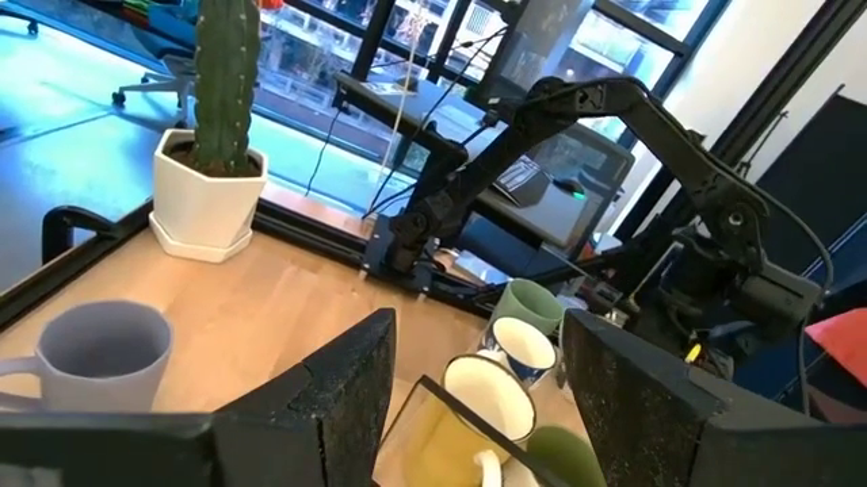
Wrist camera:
Prompt: Which side would I find the lavender mug at (x=102, y=355) on relative to my fingers, left or right?
Response: Left.

Prompt: Robot, how far forward along the gripper's pointing direction is the lavender mug at (x=102, y=355) from your fingertips, in cm?
Response: 22.6 centimetres.

